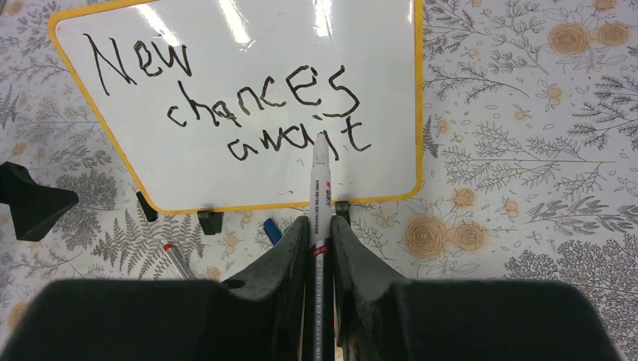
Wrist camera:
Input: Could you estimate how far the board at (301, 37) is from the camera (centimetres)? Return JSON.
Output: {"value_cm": 24.8}
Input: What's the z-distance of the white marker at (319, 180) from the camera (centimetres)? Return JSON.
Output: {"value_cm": 15.4}
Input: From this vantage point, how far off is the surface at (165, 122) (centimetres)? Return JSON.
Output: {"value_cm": 30.4}
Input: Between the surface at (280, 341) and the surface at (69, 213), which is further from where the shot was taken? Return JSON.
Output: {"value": "surface at (69, 213)"}
